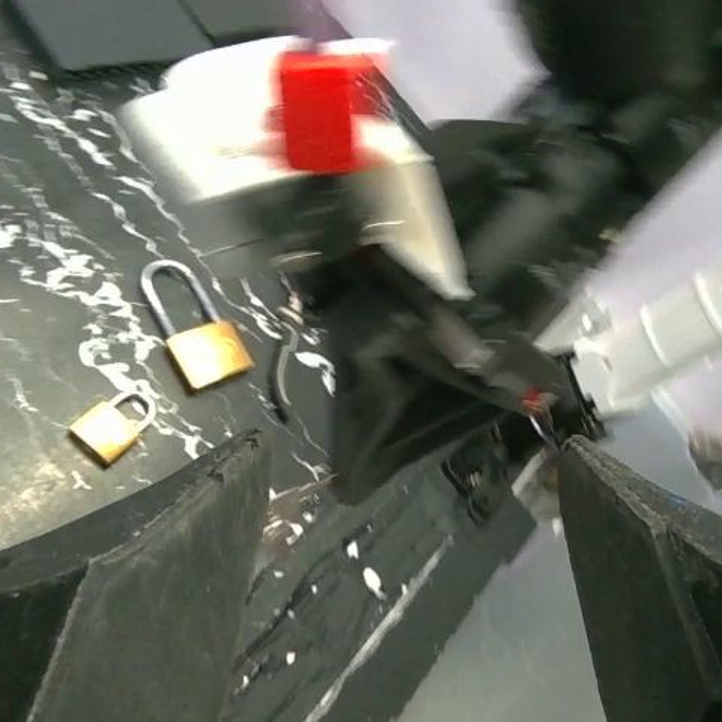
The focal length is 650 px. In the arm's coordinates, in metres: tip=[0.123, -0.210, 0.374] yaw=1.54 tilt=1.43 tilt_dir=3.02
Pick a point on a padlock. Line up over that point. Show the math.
Padlock: at (209, 352)
Going straight down, the gripper lands at: (105, 631)
Gap right in the picture ~ 0.029 m
Gap up in the picture ~ 0.213 m
Picture right, in the arm's axes = (cos(yaw), sin(yaw)) = (cos(1.54), sin(1.54)) = (0.031, 1.000)
Picture up, in the arm's axes = (-sin(yaw), cos(yaw)) = (-1.000, 0.031)
Move = gap right * picture right + gap up * picture up = 0.029 * (0.031, 1.000) + 0.213 * (-1.000, 0.031) = (-0.212, 0.036) m
Goal = tip + move = (0.123, -0.210) + (-0.212, 0.036) = (-0.089, -0.174) m
Distance to move = sqrt((-0.212)**2 + 0.036**2) = 0.215 m
Lined up to begin with (within 0.02 m)? 0.215 >= 0.02, so no
